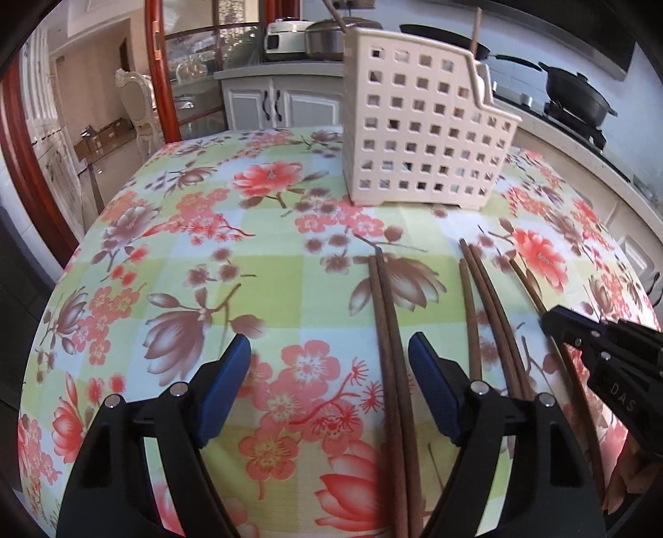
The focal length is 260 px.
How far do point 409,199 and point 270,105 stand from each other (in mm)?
878

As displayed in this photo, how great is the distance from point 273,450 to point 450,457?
0.292 ft

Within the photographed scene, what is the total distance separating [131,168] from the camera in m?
2.04

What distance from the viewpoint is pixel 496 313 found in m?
0.15

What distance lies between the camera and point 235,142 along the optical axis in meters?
0.33

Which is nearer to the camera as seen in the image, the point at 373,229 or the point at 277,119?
the point at 373,229

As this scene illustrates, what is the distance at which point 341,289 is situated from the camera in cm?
16.2

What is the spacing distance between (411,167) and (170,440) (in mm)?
222

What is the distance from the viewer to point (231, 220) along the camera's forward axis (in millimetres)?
206

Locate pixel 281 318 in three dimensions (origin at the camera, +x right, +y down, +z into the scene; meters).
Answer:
(-0.029, 0.027, 0.148)

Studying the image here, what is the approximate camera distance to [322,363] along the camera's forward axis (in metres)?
0.13

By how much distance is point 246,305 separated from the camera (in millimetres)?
153

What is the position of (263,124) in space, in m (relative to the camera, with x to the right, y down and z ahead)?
(-0.275, -0.608, 0.902)

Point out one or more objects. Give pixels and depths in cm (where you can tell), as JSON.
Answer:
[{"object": "white chair", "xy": [135, 108]}, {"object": "single chopstick", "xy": [526, 282], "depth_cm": 16.5}, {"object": "white perforated utensil basket", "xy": [422, 123], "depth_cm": 15.8}, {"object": "black pan", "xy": [576, 93]}]

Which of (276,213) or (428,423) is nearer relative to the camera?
(428,423)

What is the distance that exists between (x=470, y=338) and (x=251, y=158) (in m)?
0.30

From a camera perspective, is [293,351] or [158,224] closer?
[293,351]

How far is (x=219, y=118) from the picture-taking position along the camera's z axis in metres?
1.15
